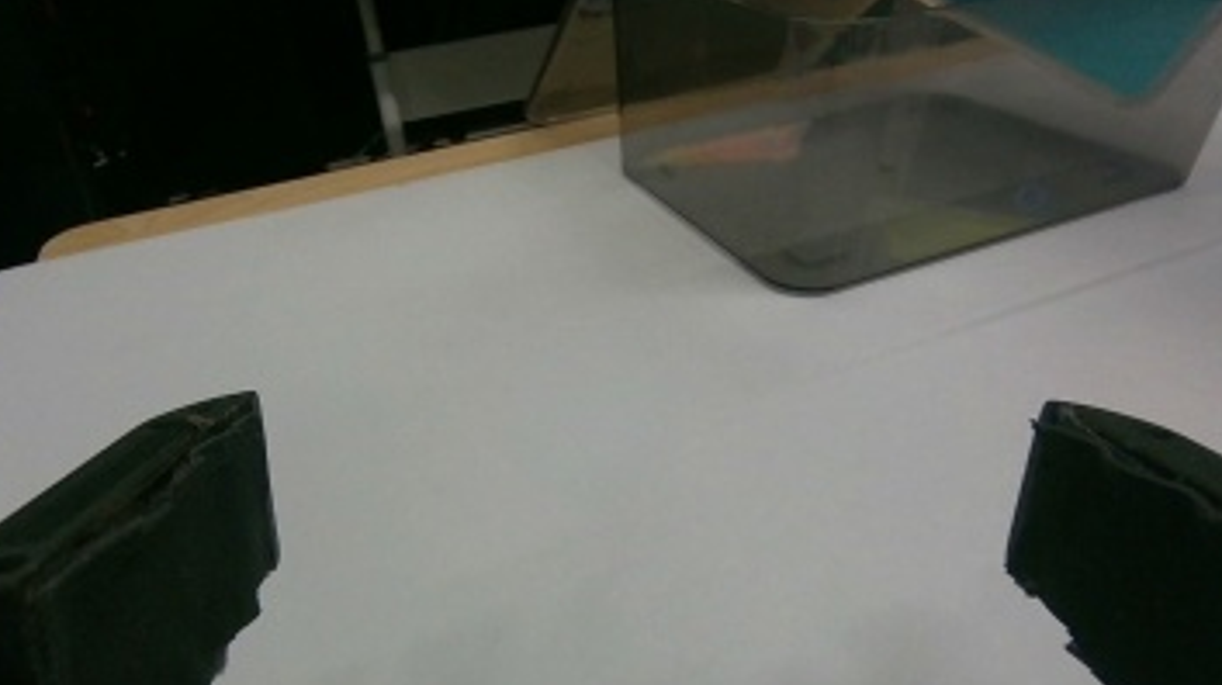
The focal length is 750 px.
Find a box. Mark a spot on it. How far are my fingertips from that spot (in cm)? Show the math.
Where the fingertips would meet: pixel (635, 448), depth ~ 11.4 cm
Box: pixel (874, 126), depth ~ 25.4 cm
Ahead = object depth - fingertip depth = 25.4 - 11.4 = 14.0 cm
Right of the fingertips ~ 9.3 cm
Down from the fingertips ~ -10.0 cm
Distance = sqrt(ahead**2 + right**2 + down**2) = sqrt(14.0**2 + 9.3**2 + (-10.0)**2) = 19.6 cm
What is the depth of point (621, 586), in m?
0.193
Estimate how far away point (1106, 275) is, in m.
0.291
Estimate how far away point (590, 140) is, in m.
0.453
